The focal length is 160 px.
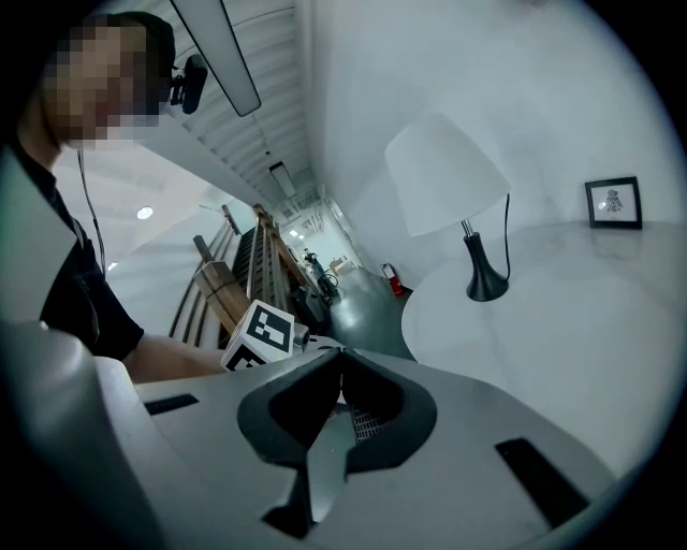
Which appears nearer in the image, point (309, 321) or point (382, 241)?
point (382, 241)

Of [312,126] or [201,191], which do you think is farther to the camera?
[201,191]

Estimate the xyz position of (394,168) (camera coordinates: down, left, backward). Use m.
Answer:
(-0.184, -0.093, -0.256)

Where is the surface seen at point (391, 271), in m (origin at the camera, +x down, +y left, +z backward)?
(0.014, -0.623, -2.039)

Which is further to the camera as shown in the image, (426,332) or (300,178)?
(300,178)

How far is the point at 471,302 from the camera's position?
30.1cm

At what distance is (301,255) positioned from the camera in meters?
4.118

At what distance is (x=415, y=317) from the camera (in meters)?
0.383

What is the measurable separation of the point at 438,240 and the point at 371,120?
33.43 inches

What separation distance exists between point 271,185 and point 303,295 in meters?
2.155

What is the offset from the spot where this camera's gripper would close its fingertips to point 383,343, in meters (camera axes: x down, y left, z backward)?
(0.728, -0.441, -1.503)

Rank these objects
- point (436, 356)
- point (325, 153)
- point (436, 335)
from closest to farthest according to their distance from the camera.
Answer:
point (436, 356) → point (436, 335) → point (325, 153)

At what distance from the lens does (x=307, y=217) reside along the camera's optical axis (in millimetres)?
4081

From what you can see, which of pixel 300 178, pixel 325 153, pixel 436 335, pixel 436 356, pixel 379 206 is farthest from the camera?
pixel 300 178

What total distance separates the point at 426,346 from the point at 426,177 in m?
0.305

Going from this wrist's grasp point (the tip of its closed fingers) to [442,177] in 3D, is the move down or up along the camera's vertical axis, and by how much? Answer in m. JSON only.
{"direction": "up", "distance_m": 0.189}

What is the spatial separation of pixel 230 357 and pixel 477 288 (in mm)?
448

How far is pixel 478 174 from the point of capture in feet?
0.565

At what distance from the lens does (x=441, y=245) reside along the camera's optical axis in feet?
3.037

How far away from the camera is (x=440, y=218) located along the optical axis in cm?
21.7

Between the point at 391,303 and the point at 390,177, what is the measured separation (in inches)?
66.34

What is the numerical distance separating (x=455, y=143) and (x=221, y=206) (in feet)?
19.101

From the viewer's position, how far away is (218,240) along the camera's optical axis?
325.5 cm

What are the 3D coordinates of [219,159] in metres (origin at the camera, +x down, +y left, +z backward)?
(-1.292, 1.442, -1.386)

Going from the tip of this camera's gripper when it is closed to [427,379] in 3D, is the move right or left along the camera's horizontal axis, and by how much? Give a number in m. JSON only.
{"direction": "right", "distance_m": 0.047}

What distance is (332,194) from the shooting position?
2.783 meters

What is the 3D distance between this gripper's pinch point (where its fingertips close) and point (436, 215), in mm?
233
